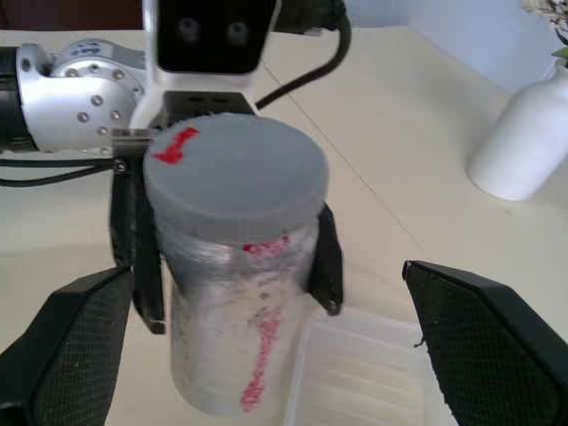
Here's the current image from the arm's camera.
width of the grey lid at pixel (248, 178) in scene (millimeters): 44
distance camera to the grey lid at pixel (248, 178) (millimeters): 93
